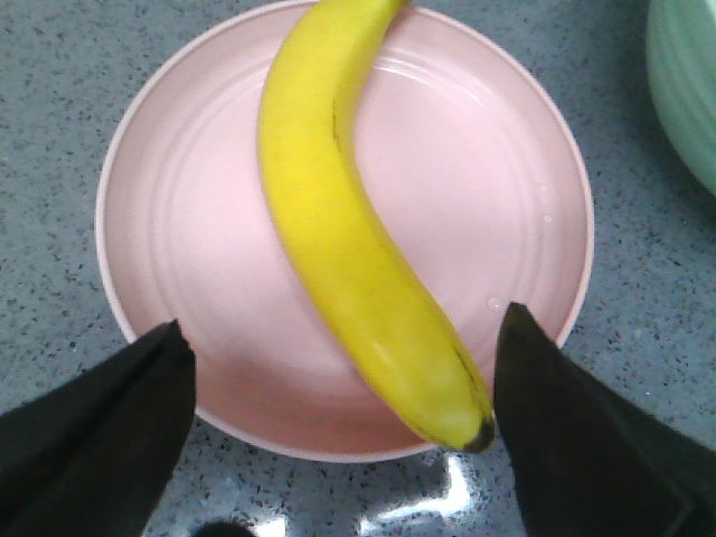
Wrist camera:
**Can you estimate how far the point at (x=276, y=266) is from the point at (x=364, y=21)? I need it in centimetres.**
10.8 centimetres

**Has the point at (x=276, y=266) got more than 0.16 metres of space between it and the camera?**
Yes

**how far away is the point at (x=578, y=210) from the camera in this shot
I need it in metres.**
0.228 metres

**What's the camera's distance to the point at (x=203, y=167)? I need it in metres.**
0.245 metres

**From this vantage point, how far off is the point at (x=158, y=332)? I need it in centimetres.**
10.0 centimetres

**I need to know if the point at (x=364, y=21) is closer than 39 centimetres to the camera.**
Yes

